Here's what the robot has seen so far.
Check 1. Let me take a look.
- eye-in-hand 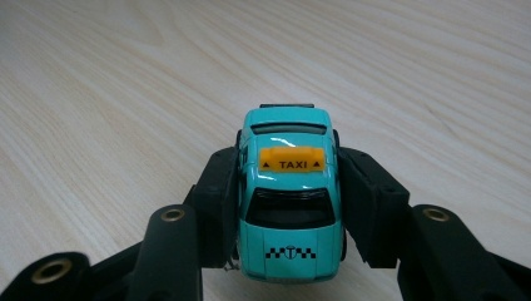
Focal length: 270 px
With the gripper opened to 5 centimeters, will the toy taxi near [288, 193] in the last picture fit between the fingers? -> yes
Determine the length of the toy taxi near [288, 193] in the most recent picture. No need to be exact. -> 6 centimeters
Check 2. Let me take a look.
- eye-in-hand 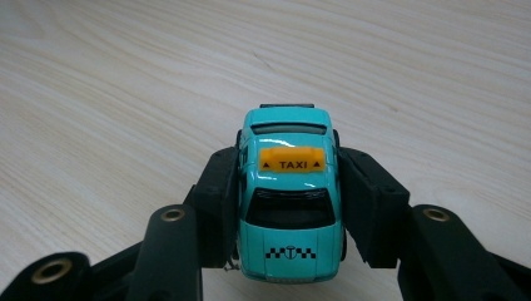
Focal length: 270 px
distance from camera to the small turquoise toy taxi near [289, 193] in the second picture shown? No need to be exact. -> 8 centimeters
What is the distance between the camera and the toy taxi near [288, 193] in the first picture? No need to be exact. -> 8 centimeters
